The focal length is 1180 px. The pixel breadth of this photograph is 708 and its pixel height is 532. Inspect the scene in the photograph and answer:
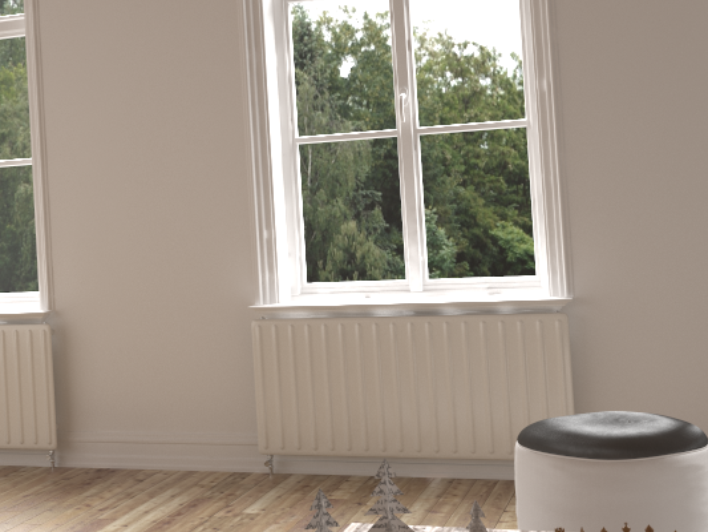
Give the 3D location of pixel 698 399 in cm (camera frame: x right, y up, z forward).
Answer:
(120, -46, 434)

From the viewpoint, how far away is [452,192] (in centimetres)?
472

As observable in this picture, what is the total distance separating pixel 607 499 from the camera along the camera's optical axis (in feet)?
10.1

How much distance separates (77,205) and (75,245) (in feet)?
0.56

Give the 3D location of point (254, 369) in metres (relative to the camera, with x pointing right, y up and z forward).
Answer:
(-0.40, -0.41, 4.70)

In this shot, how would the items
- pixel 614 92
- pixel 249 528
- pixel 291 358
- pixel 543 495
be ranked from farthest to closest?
1. pixel 291 358
2. pixel 614 92
3. pixel 249 528
4. pixel 543 495

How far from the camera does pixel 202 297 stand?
15.8 feet

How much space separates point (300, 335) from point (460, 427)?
69 centimetres

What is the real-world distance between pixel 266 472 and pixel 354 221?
3.50ft

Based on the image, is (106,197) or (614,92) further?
(106,197)

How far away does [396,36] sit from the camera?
4705 millimetres

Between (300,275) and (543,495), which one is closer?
(543,495)

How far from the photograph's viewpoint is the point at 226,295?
4790mm

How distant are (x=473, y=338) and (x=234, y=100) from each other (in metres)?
1.34

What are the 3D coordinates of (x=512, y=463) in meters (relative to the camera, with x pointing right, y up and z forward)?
(0.58, -0.73, 4.52)

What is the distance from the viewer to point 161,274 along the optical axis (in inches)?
192

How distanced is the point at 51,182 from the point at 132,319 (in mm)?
693

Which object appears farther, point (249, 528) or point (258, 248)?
point (258, 248)

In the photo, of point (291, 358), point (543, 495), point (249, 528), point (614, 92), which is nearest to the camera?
point (543, 495)

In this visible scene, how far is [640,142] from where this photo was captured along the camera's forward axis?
4.32 metres

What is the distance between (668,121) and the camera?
4.29 m

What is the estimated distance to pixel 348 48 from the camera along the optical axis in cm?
480

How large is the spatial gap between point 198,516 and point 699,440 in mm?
1776
